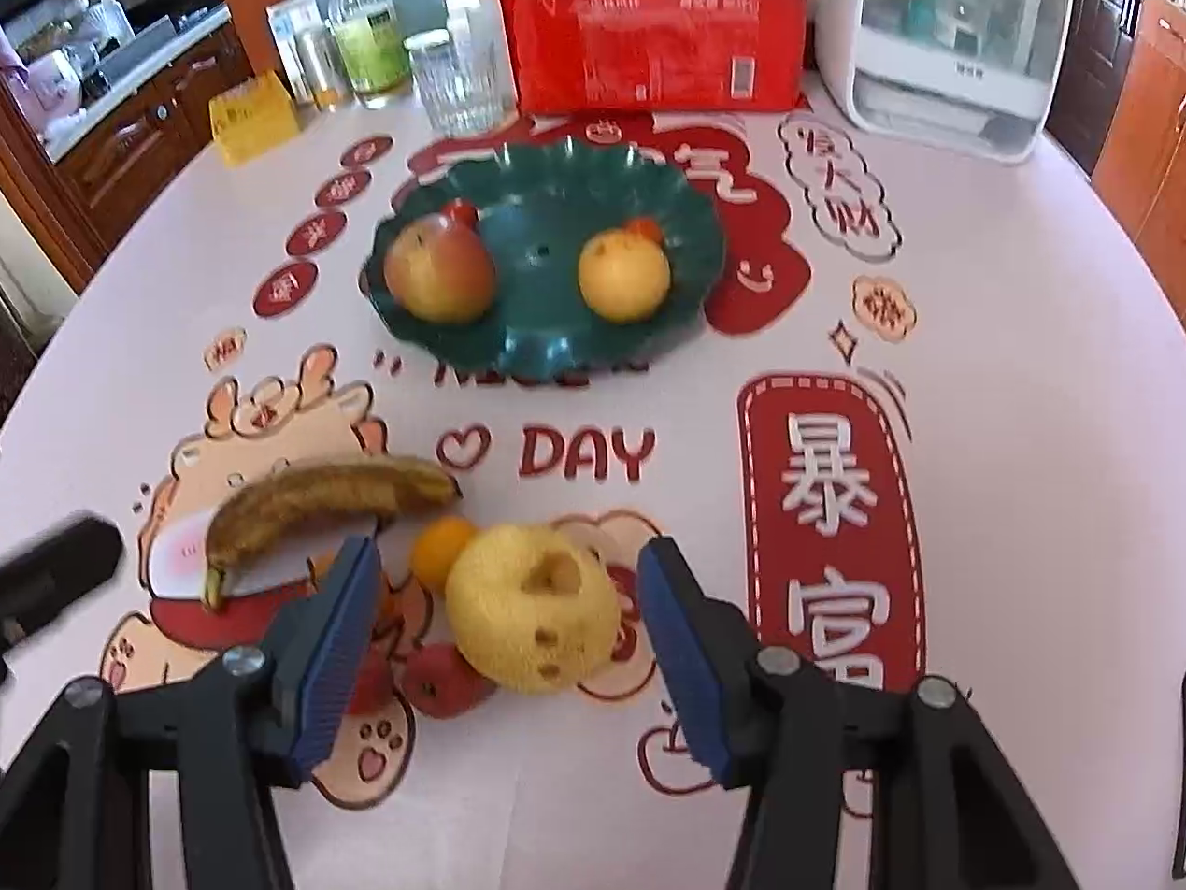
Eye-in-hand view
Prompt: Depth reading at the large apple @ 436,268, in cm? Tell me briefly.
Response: Looks like 31.5 centimeters.

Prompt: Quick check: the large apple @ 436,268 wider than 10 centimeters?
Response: no

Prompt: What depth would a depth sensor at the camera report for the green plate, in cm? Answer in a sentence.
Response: I'd say 41.5 centimeters.

